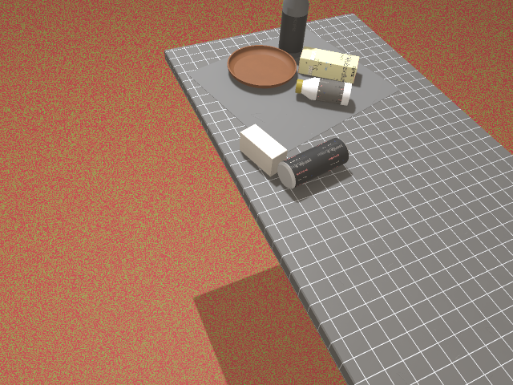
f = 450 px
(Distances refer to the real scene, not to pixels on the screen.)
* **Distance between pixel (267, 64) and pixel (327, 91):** 19 centimeters
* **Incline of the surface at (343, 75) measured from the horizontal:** 90°
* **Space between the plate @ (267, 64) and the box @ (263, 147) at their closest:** 16 centimeters
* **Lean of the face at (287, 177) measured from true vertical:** 1°
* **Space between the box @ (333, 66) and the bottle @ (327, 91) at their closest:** 5 centimeters
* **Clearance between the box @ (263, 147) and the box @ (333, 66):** 26 centimeters
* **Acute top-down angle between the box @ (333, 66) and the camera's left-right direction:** 14°
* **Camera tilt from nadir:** 40°
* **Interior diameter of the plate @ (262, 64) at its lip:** 15 centimeters
